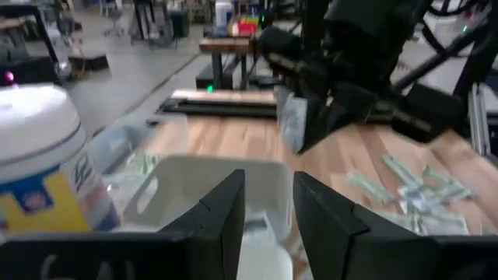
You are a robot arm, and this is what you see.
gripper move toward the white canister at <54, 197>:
19.7 centimetres left, then 7.5 centimetres down, then 10.9 centimetres forward.
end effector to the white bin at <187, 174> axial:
26.0 centimetres.
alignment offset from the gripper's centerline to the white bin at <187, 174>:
11.0 centimetres left, then 12.9 centimetres down.
